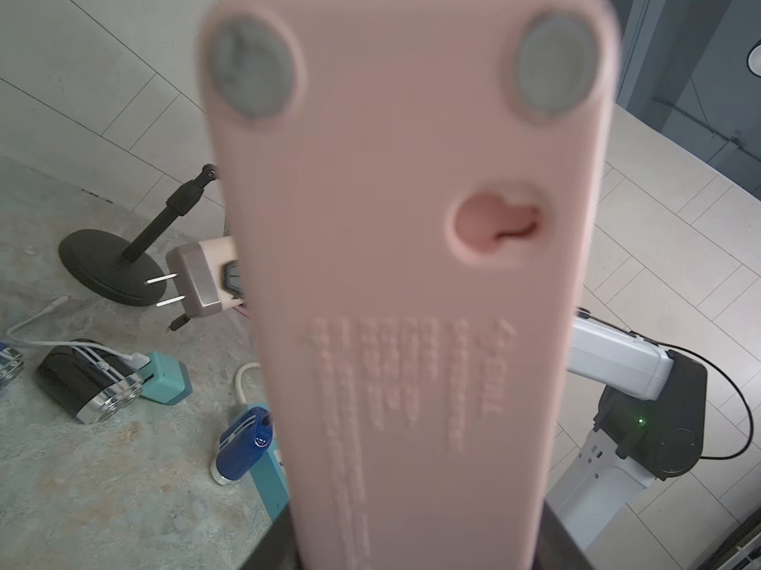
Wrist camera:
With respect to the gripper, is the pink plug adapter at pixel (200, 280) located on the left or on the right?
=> left
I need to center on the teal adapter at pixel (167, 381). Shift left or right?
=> left
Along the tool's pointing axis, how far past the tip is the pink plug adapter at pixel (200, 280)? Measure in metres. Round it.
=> 0.13
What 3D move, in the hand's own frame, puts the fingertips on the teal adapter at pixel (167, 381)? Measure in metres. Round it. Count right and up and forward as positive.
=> -0.26, -0.16, 0.21
